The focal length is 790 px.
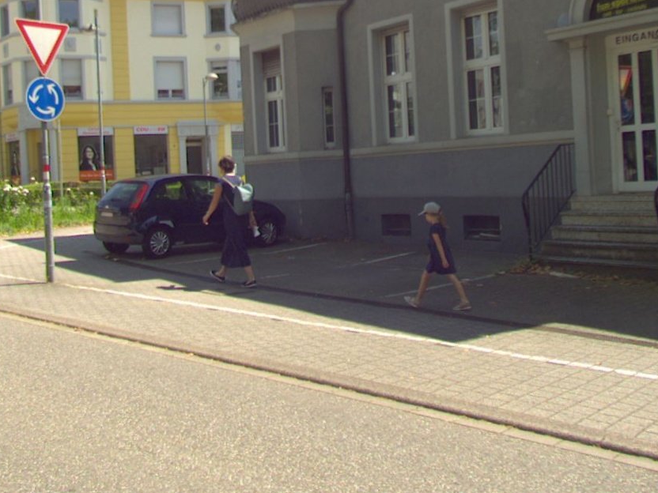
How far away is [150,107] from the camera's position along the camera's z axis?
40.9 metres

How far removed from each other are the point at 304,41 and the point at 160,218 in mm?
4907

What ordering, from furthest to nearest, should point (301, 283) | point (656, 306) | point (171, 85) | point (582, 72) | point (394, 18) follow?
1. point (171, 85)
2. point (394, 18)
3. point (582, 72)
4. point (301, 283)
5. point (656, 306)

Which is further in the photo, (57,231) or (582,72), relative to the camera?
(57,231)

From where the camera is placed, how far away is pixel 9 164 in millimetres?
41487

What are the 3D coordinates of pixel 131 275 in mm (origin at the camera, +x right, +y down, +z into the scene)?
(-3024, 435, 11913)

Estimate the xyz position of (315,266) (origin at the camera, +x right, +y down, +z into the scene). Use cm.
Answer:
(-24, 31, 1290)

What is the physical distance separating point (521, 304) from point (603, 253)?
8.08 feet

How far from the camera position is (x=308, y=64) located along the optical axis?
1587cm

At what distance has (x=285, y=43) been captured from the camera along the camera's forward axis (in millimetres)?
16076

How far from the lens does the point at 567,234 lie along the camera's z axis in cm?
1159

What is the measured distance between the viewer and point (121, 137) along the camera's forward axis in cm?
4029

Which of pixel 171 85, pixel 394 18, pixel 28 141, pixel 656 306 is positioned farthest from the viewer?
pixel 171 85

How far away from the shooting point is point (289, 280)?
1127 centimetres

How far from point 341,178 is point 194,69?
92.5 feet

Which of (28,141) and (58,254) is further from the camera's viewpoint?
(28,141)

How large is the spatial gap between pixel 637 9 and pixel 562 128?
1950 mm

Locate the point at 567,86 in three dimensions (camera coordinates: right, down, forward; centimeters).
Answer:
(356, -235, 1208)

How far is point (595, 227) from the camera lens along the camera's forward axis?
455 inches

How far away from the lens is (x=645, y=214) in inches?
432

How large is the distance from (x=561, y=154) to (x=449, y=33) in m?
3.06

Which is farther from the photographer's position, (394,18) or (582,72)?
(394,18)

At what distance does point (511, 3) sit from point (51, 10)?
31.2m
